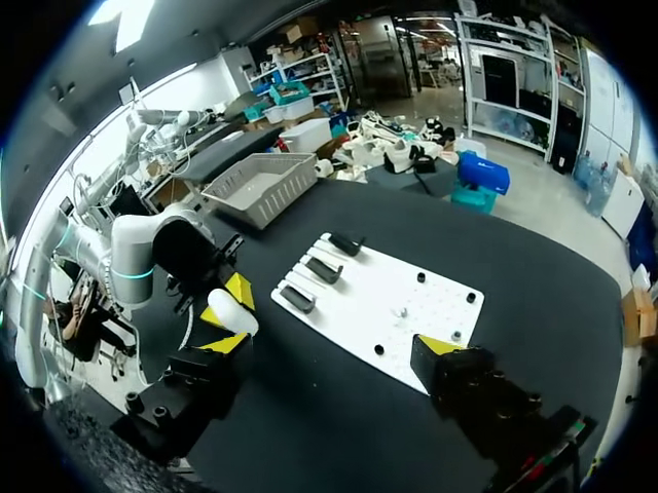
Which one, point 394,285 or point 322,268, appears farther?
point 322,268

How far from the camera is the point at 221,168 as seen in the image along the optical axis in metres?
1.082

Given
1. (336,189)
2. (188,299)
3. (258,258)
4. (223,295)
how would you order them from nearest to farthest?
(223,295), (188,299), (258,258), (336,189)

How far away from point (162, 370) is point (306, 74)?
14.233ft

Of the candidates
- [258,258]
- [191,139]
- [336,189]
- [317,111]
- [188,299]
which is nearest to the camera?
[188,299]

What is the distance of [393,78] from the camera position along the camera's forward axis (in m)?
3.441

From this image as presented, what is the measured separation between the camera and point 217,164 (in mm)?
1090

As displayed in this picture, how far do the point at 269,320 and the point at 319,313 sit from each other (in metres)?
0.087

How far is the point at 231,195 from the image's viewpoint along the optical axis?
691mm

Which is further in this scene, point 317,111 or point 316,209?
point 317,111

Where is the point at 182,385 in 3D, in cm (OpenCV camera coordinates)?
(-5.0, 4.2, 4.9)

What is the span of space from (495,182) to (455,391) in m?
1.346

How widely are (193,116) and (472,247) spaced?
148.3 centimetres

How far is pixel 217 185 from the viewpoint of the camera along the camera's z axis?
25.24 inches

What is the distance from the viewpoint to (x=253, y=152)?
1218 millimetres

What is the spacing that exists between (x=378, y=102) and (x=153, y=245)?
5.067 meters

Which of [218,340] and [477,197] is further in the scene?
[477,197]

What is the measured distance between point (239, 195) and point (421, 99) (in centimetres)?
494.9

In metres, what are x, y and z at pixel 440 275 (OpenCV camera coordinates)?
(0.163, 0.027, 0.301)

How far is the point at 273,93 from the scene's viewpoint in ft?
6.325

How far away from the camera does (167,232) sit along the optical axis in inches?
7.83

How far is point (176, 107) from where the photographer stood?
102.04 inches

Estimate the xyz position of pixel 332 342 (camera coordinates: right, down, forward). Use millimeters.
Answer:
(-1, 117, 283)
